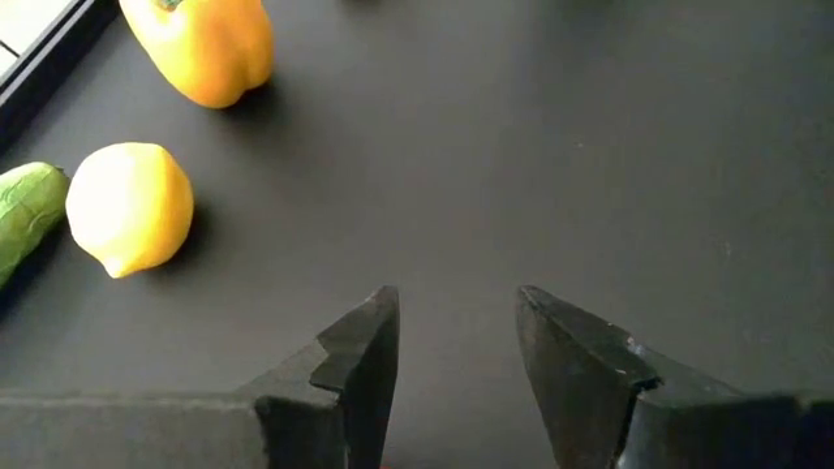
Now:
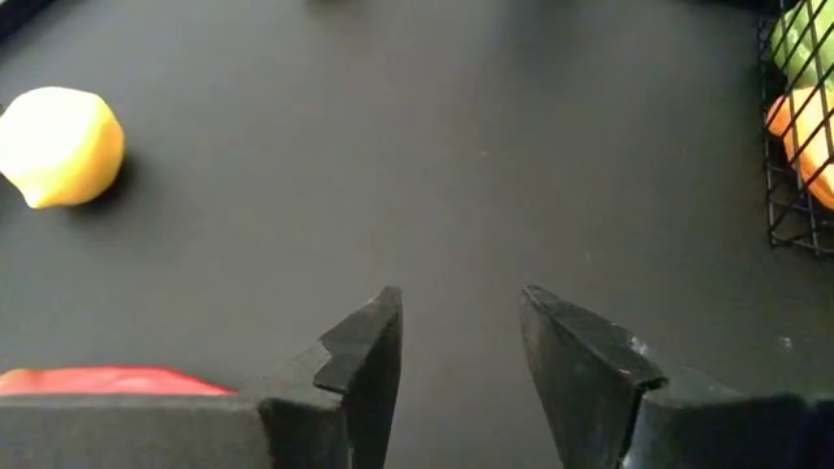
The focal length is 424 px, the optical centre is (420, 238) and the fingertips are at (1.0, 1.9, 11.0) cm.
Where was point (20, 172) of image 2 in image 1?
[96, 243]
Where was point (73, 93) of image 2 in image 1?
[136, 147]
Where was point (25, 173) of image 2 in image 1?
[101, 244]
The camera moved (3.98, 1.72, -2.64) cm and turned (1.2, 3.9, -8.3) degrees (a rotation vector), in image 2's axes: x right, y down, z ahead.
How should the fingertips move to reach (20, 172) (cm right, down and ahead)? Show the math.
Same point in image 1: (96, 243)
Lens distortion: small, but the shift is too small to rely on once the turn is undone
Depth: about 21.3 cm
Right of the camera: about -20.4 cm
Down from the camera: about -3.4 cm
Offset = (right, down, depth) - fingertips = (-20.4, -3.4, 21.3) - (1.0, 1.9, 11.0) = (-21.4, -5.3, 10.3) cm
If I closed now, would that point be between the fingertips? no
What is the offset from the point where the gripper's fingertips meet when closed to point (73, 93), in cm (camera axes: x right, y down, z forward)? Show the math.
Same point in image 1: (136, 147)
Lens distortion: small
With the camera's turn undone = (136, 147) rotated by (-1.2, -3.9, 8.3) degrees = (111, 108)
Disparity in x = 111 - 73 = 38 px
Pixels from centre = 111 - 420 = -309 px
Depth = (focal length * move right - pixels from centre * move ahead) / disparity = (424 * 3.98 - (-309) * (-2.64)) / 38 = (1687.52 - 815.76) / 38 = 871.76 / 38 = 22.9 cm
Right of the camera: about -19.0 cm
Down from the camera: about -8.0 cm
Offset = (right, down, depth) - fingertips = (-19.0, -8.0, 22.9) - (1.0, 1.9, 11.0) = (-20.0, -9.9, 11.9) cm
If I closed now, would that point be between the fingertips? no
